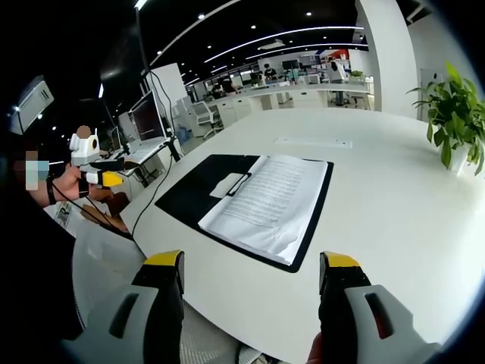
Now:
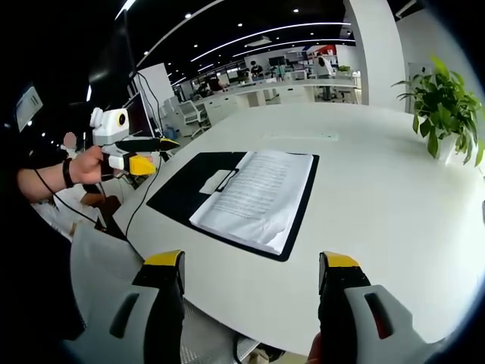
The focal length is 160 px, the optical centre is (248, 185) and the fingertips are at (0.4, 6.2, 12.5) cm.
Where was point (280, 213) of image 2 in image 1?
[292, 222]
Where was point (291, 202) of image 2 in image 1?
[304, 211]
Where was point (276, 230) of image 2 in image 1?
[287, 240]
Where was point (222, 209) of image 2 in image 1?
[232, 215]
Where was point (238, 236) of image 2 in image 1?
[248, 245]
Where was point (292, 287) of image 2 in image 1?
[301, 299]
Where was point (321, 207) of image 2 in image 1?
[335, 217]
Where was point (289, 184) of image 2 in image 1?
[302, 192]
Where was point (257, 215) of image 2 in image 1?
[268, 223]
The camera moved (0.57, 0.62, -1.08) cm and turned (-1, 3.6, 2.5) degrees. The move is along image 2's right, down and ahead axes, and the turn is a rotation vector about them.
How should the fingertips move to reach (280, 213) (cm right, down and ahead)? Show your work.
Same point in image 1: (292, 222)
Lens distortion: small
Without the rotation = (292, 222) rotated by (1, -3.6, -2.5) degrees = (283, 217)
Parallax in y = 217 − 213 = 4 px, too small to triangulate
Depth by eye ≈ 28.9 cm
Right of the camera = (x − centre x) × depth / focal length = (280 − 248) × 28.9 / 160 = 5.8 cm
Down from the camera = (y − centre y) × depth / focal length = (213 − 185) × 28.9 / 160 = 5.1 cm
Offset = (right, down, depth) − fingertips = (5.8, 5.1, 28.9) − (0.4, 6.2, 12.5) = (5.4, -1.1, 16.4) cm
Would the fingertips close on that exact spot? no
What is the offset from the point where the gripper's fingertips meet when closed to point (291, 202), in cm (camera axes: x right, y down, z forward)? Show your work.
Same point in image 1: (304, 211)
Lens distortion: small
Without the rotation = (304, 211) rotated by (1, -3.6, -2.5) degrees = (294, 205)
Parallax in x = 294 − 291 = 3 px, too small to triangulate
Depth by eye ≈ 30.5 cm
Right of the camera ≈ 8.3 cm
Down from the camera ≈ 3.4 cm
Offset = (right, down, depth) − fingertips = (8.3, 3.4, 30.5) − (0.4, 6.2, 12.5) = (7.9, -2.8, 18.0) cm
Would the fingertips close on that exact spot? no
